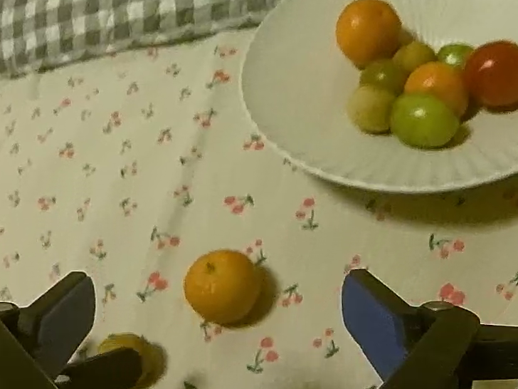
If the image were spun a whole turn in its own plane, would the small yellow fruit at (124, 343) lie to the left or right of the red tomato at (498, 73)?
Left
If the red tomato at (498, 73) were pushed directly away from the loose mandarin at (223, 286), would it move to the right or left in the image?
Right
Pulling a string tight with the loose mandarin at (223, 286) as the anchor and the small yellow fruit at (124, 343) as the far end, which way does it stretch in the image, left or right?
Left
